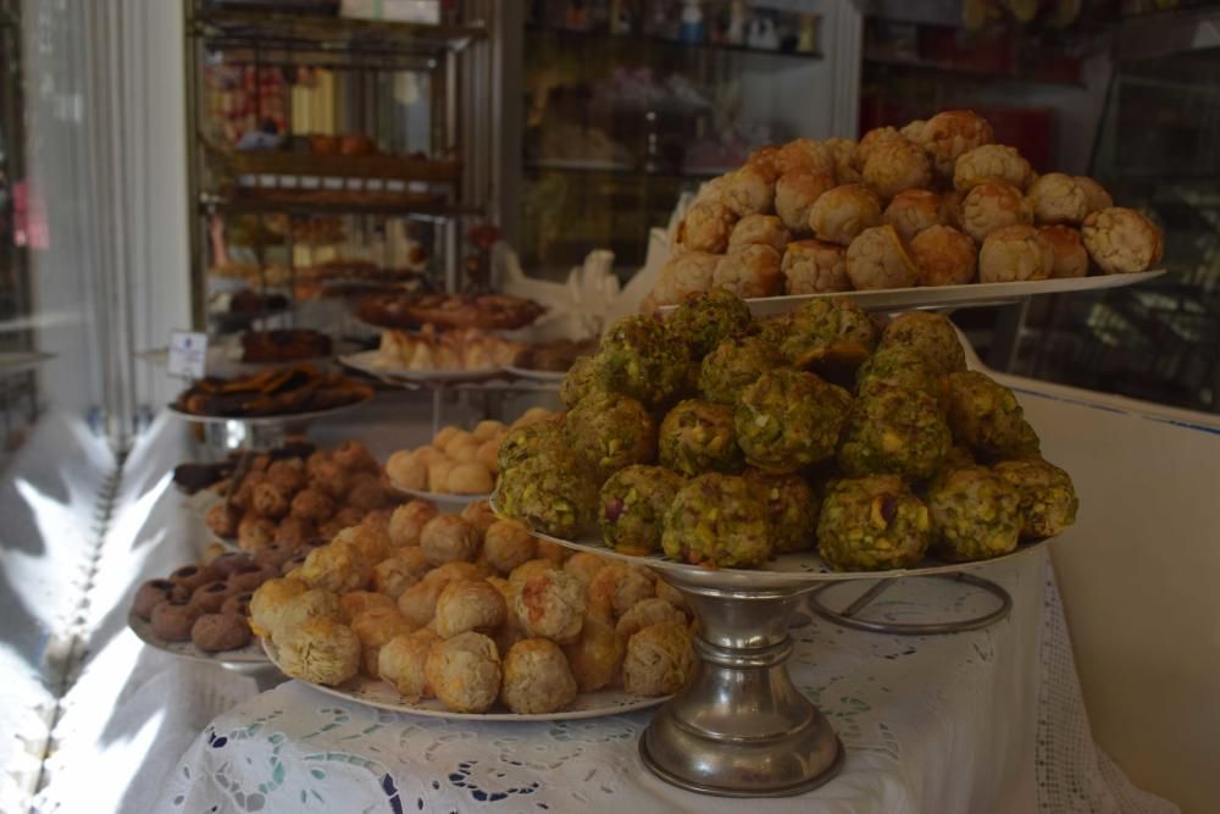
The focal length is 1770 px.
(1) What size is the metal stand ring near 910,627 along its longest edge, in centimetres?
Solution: 12.2 centimetres.
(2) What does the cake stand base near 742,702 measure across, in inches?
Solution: Approximately 4.0 inches.
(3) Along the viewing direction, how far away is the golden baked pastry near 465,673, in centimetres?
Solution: Close to 88.4 centimetres.
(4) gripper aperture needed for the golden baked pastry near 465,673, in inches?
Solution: Looks like 1.6 inches.
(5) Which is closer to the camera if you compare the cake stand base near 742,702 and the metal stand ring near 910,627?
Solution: The cake stand base is nearer the lens.
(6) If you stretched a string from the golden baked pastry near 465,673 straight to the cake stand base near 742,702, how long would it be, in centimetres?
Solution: 13.8 centimetres
